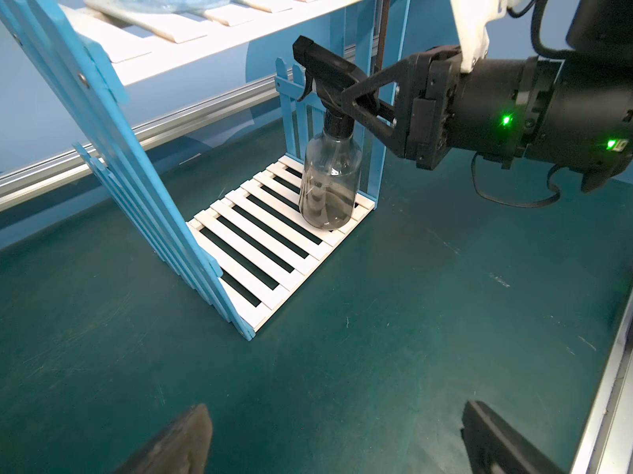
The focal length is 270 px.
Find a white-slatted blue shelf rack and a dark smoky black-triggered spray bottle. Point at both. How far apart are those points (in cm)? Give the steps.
White-slatted blue shelf rack: pixel (142, 192), depth ≈ 17.3 cm
Dark smoky black-triggered spray bottle: pixel (332, 185), depth ≈ 33.1 cm
Offset across the image ≈ 12.7 cm
Depth offset = 33.1 - 17.3 = 15.8 cm
Distance = √(offset across the image² + depth offset²) = √(12.7² + 15.8²) = 20.3 cm
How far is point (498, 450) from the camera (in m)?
0.067
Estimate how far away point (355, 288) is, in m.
0.356
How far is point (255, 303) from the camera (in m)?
0.336
